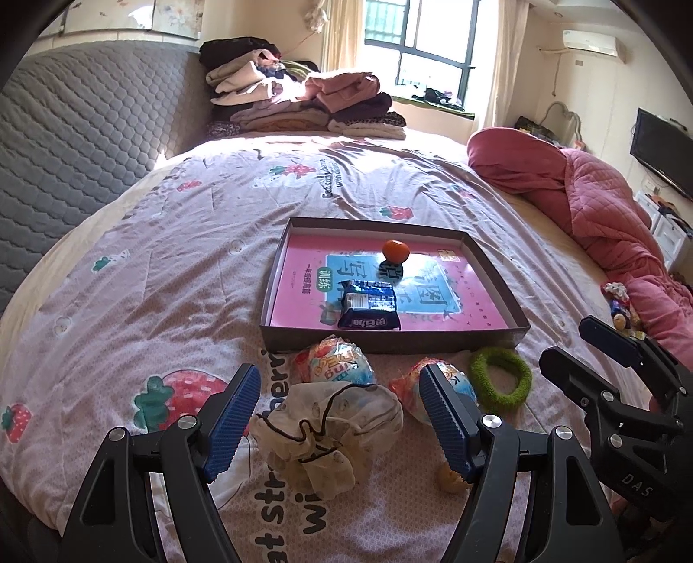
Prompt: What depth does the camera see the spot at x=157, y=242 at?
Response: 36.2 cm.

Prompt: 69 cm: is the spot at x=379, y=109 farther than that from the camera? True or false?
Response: True.

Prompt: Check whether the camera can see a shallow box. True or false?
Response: True.

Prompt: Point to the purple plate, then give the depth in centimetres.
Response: I can't see the purple plate here.

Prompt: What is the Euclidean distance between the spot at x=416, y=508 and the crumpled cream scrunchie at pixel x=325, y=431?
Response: 10.6 cm.

